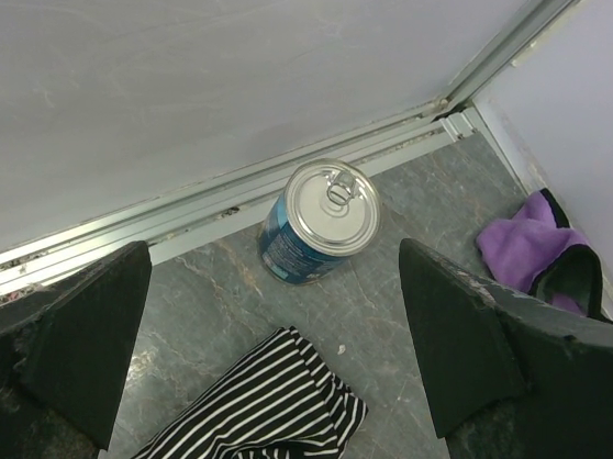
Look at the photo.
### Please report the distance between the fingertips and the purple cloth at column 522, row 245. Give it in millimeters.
402 mm.

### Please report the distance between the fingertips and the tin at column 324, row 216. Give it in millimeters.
200 mm.

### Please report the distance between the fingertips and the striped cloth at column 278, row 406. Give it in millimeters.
249 mm.

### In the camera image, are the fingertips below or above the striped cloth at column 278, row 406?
Above.

